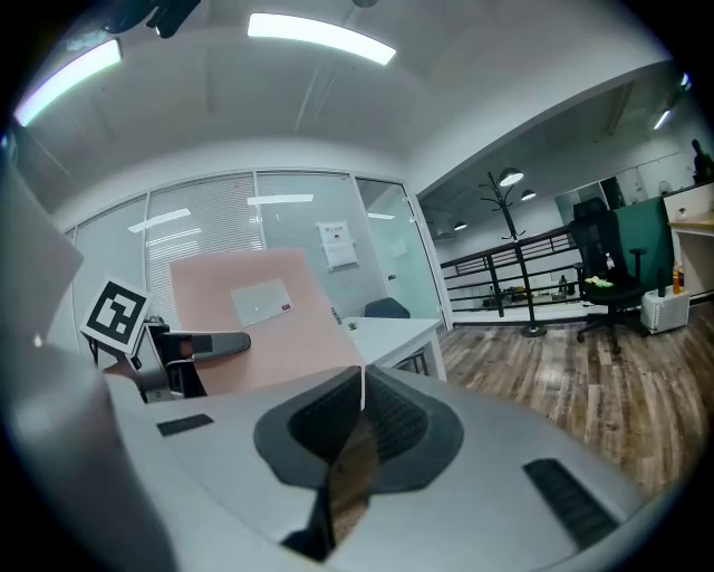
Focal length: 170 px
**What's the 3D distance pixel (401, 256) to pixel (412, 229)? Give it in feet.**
Around 1.6 ft.

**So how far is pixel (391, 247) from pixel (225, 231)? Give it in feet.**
Around 6.2 ft.

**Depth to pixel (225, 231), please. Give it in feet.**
Around 3.9 ft.

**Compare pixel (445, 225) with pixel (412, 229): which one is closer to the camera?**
Pixel (412, 229).

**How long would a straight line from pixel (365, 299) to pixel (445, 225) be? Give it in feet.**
Around 11.1 ft.

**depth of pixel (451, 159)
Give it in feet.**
Around 6.1 ft.

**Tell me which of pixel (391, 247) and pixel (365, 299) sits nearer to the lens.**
Pixel (365, 299).

